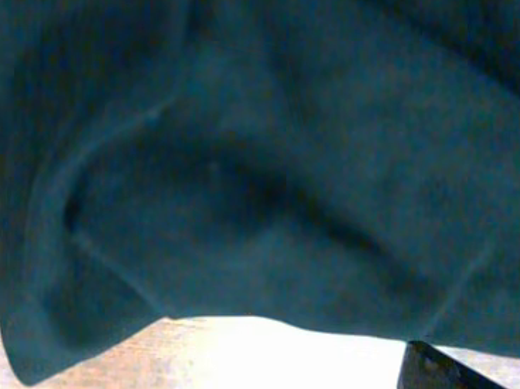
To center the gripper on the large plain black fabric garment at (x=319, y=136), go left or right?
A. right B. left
A

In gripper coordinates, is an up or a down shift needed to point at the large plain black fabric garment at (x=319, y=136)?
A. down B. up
B

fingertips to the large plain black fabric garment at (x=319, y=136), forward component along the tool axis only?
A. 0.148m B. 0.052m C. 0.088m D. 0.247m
C

